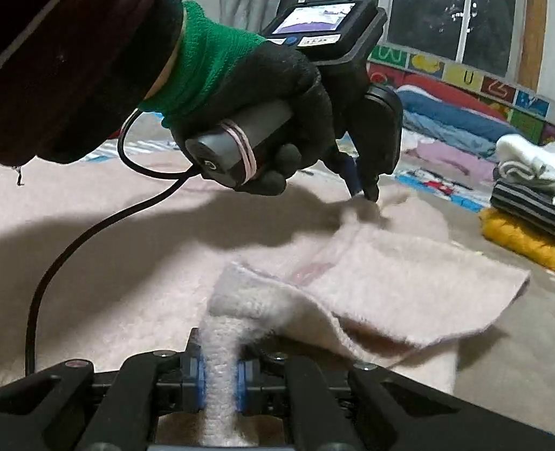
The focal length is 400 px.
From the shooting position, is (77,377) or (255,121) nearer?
(77,377)

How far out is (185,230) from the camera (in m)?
0.266

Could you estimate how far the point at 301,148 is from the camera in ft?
0.871

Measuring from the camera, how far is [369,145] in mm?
304

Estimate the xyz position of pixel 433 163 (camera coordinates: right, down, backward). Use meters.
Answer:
(0.486, -0.191, -1.173)

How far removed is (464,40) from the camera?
1.505m

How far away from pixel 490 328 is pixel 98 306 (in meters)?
0.255

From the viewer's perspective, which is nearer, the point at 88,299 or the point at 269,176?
the point at 88,299

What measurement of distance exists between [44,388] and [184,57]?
0.169 m

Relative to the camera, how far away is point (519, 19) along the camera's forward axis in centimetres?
142.4

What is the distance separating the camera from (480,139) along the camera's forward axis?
3.913 ft

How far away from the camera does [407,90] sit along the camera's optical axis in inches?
51.77

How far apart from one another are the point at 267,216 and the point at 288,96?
10.6cm

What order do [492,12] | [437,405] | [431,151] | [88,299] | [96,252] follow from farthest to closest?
[492,12]
[431,151]
[96,252]
[88,299]
[437,405]

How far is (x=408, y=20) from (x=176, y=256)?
69.94 inches

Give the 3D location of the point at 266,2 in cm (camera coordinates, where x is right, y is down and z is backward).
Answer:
(-2.1, -104.6, -169.0)

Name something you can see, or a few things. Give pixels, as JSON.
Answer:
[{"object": "black cable", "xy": [66, 254]}]

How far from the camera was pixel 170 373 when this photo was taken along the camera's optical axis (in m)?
0.093
